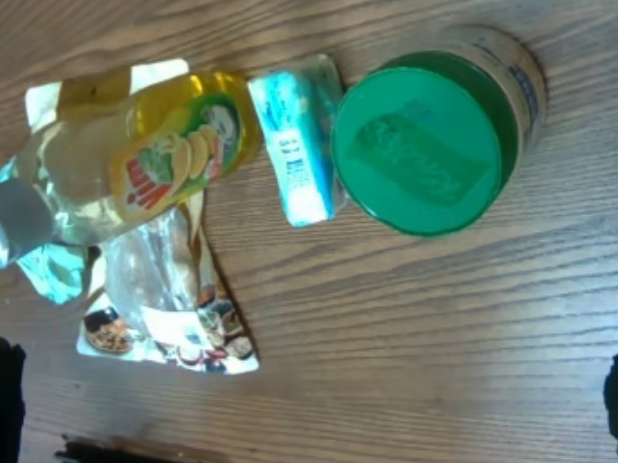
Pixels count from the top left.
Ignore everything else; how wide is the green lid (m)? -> 0.068 meters
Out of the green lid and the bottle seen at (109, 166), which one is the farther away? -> the bottle
